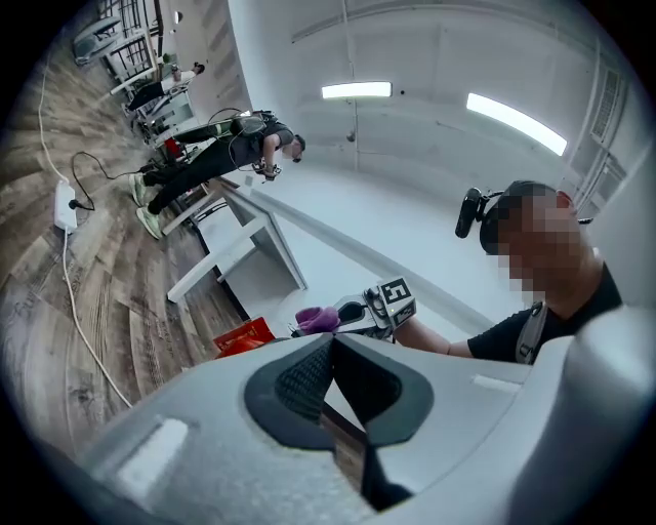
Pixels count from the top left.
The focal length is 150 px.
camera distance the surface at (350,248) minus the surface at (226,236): -0.5 m
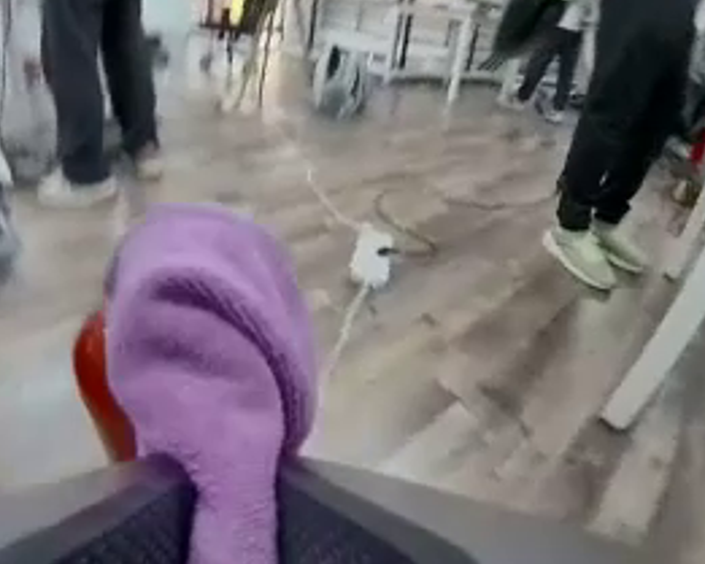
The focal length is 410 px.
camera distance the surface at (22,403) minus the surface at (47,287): -0.2 m
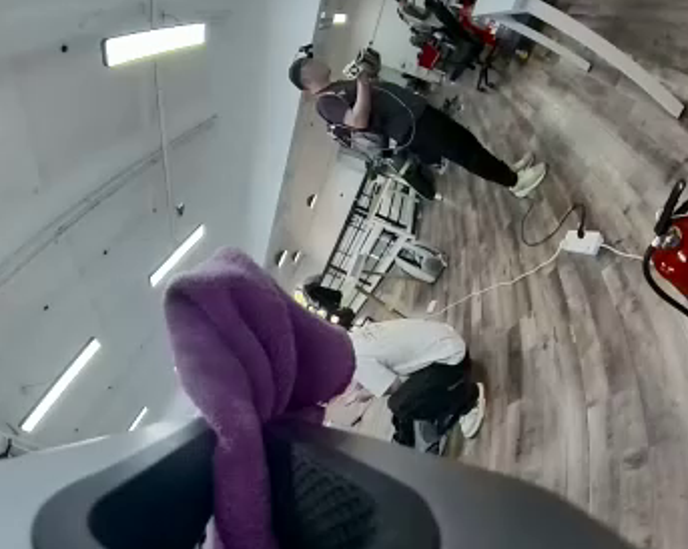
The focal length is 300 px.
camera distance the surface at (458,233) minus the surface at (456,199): -0.4 m
